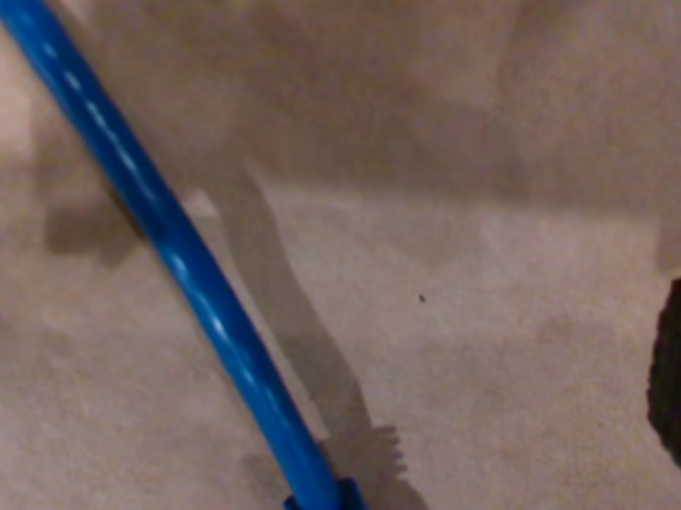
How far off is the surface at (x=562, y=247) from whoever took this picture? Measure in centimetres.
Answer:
10.7 cm
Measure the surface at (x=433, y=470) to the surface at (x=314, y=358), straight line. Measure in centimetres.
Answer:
2.8 cm
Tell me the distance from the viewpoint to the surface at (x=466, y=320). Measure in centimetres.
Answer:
11.1 cm
